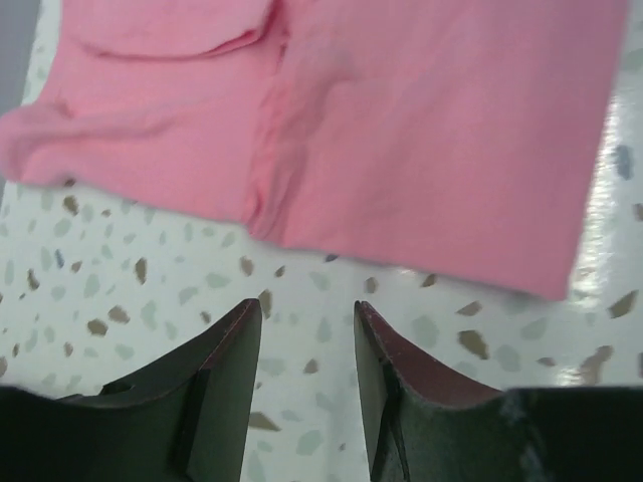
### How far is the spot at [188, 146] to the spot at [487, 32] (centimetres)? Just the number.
21.7

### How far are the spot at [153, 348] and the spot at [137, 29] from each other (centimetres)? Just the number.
24.8

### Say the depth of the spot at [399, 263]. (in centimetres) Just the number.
24.2

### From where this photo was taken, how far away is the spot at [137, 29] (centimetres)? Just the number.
30.5

